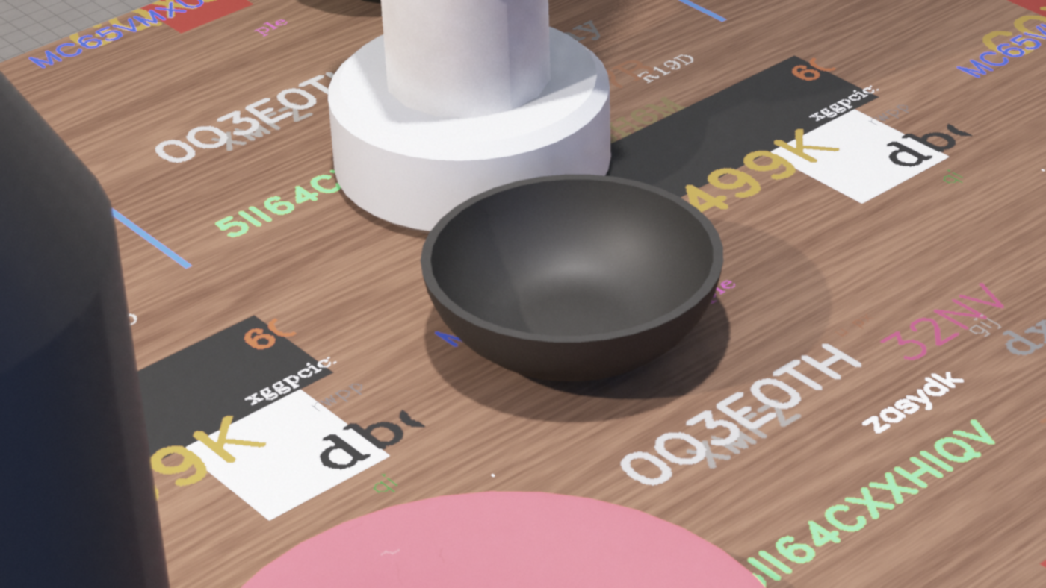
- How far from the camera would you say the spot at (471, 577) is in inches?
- Its depth is about 25.5 inches.
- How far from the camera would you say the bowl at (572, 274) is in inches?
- Its depth is about 30.2 inches.
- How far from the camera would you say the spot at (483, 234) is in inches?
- Its depth is about 29.9 inches.
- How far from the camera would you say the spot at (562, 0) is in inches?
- Its depth is about 36.4 inches.
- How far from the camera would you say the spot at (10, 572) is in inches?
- Its depth is about 14.3 inches.
